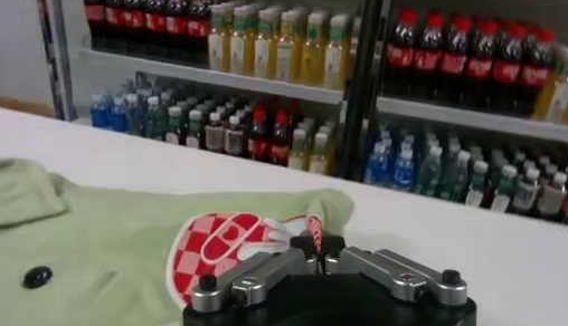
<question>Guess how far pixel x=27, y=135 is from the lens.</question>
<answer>Approximately 44 centimeters.</answer>
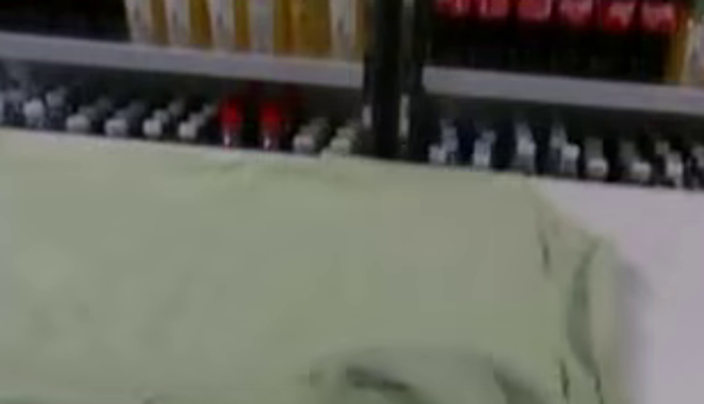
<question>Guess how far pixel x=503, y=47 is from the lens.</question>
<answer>Approximately 137 centimeters.</answer>
